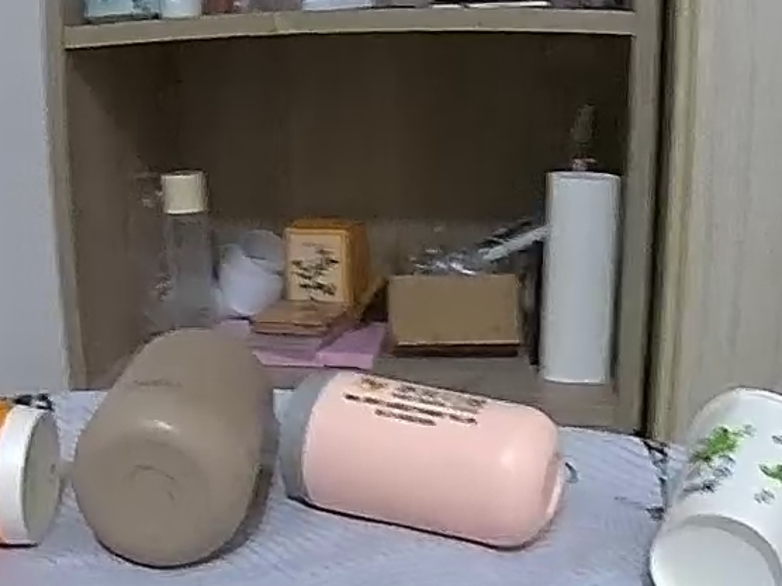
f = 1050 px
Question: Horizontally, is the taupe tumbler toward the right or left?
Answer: left

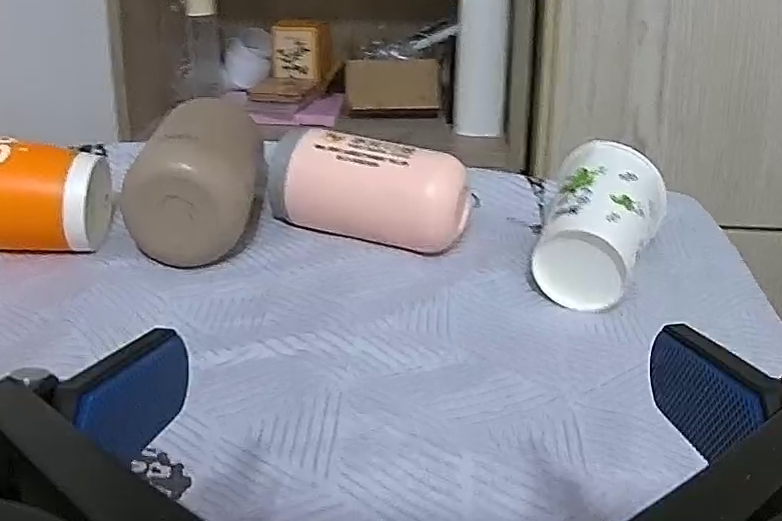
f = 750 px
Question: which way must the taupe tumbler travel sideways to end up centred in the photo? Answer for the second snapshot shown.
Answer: right

